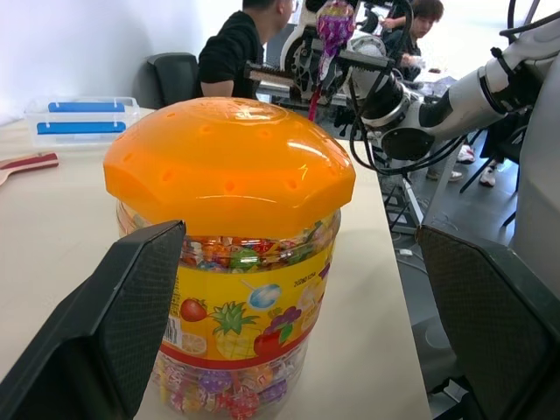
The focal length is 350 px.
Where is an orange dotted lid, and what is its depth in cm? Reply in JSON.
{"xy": [241, 168], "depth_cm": 14.7}
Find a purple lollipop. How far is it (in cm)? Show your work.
Location: (214, 381)
Endpoints: (199, 382), (232, 382)
Span in pixels = 232 - 199 = 33 px
Physical span ≈ 1.9 cm
Depth = focal length · physical span / span in pixels = 350 · 1.9 / 33 = 20.2 cm
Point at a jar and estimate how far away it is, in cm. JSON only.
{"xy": [254, 269], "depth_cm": 15.6}
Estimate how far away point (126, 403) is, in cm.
6.4
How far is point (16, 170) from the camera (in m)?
0.528
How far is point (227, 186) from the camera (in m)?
0.142
